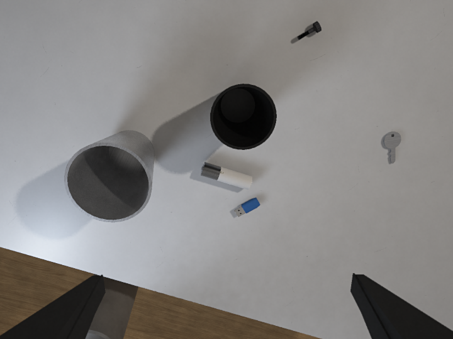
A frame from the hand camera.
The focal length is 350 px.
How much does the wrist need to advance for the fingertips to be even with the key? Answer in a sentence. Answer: In the gripper's forward direction, the gap from the tips to the key measures 338 millimetres.
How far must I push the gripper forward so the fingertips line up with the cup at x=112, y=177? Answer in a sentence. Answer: In the gripper's forward direction, the gap from the tips to the cup at x=112, y=177 measures 299 millimetres.
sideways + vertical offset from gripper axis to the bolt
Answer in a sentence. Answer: The horizontal and vertical correction to target the bolt is 96 millimetres to the right and 92 millimetres up.
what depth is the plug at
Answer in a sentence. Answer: The depth of the plug is 470 millimetres.
